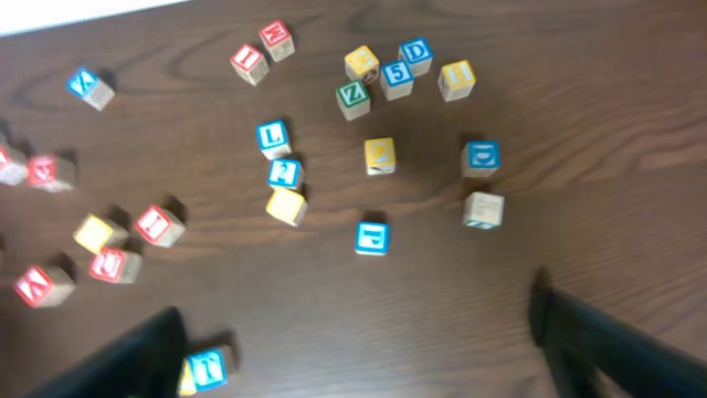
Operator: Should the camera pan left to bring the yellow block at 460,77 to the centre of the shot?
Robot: No.
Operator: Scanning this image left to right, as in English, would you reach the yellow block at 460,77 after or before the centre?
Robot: After.
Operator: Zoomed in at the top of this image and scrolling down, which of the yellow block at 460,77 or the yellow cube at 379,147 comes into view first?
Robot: The yellow block.
